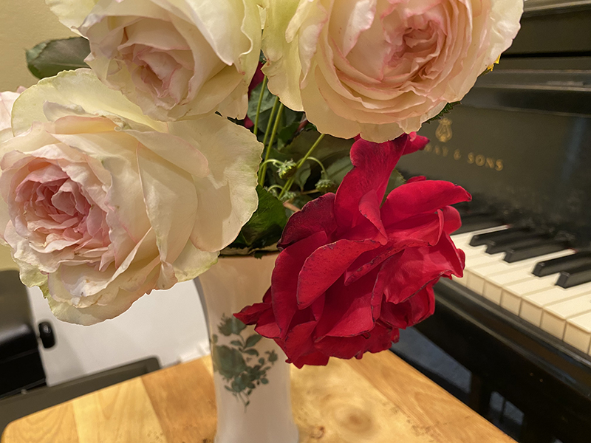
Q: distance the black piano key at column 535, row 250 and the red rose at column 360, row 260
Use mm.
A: 468mm.
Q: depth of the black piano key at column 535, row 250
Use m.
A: 0.746m.
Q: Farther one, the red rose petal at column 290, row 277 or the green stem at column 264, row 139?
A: The green stem.
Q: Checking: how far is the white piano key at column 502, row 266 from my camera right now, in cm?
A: 73.9cm.
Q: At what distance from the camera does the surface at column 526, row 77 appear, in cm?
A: 73.5cm.
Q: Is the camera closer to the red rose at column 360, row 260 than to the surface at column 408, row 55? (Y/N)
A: N.
